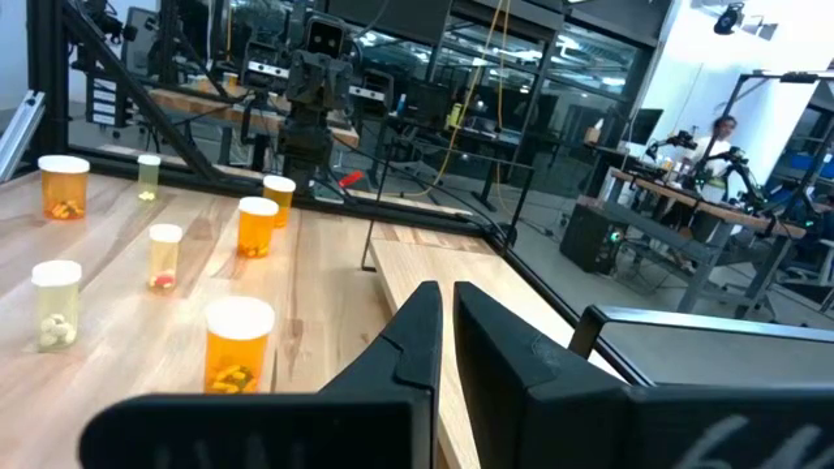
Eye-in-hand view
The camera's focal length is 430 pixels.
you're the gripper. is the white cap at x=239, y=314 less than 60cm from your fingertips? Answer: Yes.
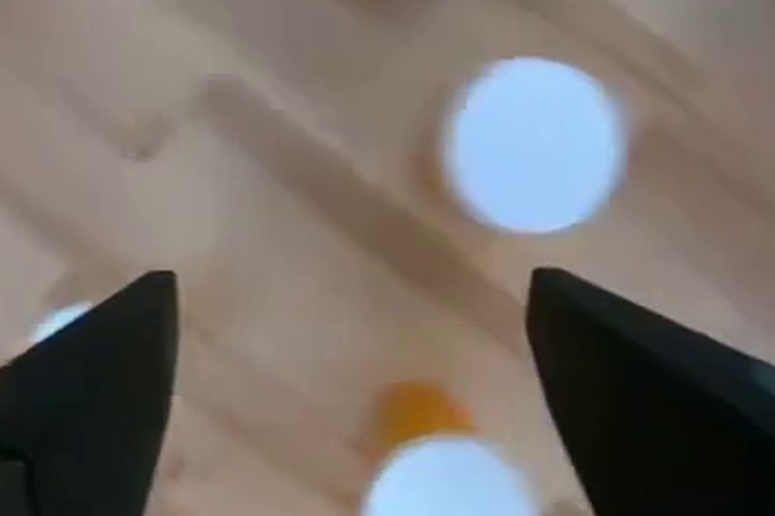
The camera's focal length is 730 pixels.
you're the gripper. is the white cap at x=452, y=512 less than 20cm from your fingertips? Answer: Yes.
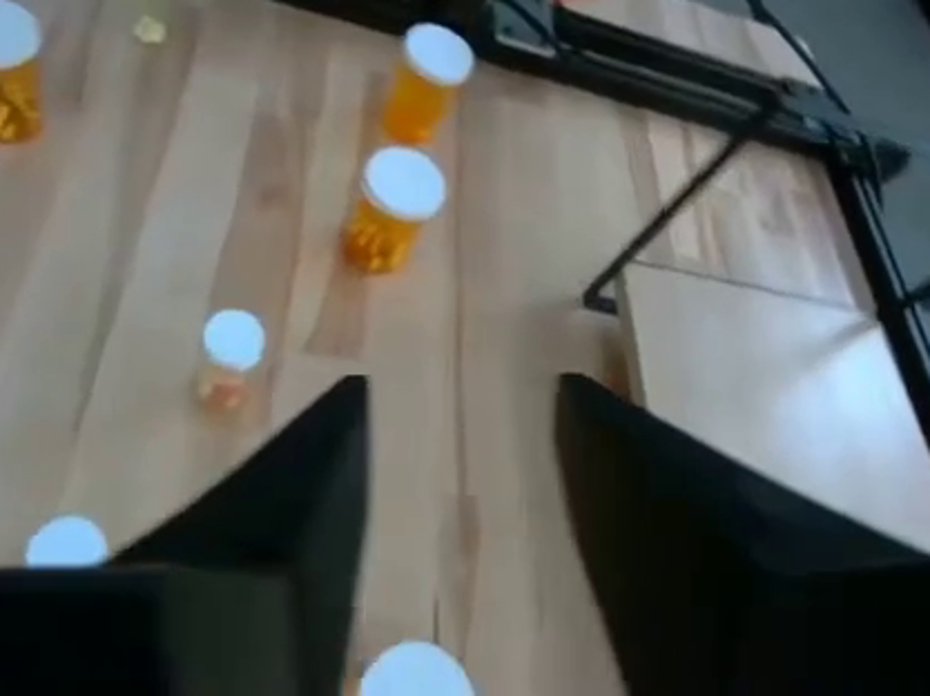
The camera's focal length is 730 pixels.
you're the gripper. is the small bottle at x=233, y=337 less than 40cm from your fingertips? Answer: Yes.
